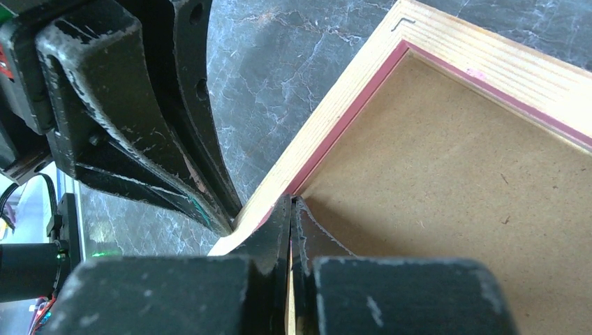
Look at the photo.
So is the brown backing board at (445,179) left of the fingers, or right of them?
Right
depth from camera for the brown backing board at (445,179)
Around 11.4 centimetres
